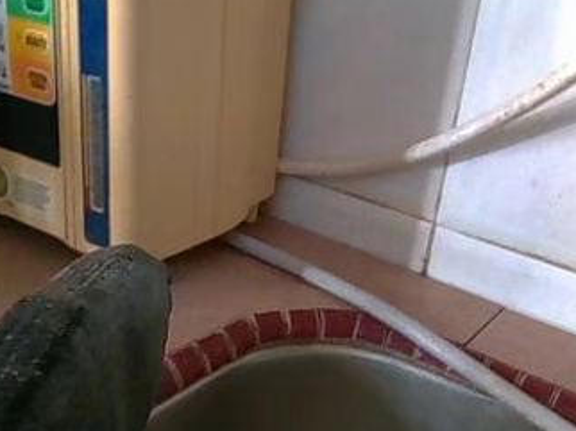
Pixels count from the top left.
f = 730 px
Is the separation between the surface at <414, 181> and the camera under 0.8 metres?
Yes.
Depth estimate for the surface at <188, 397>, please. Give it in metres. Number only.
0.342
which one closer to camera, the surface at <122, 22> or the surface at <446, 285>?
surface at <122, 22>
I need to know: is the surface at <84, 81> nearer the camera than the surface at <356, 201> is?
Yes.
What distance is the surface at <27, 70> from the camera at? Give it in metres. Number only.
0.369
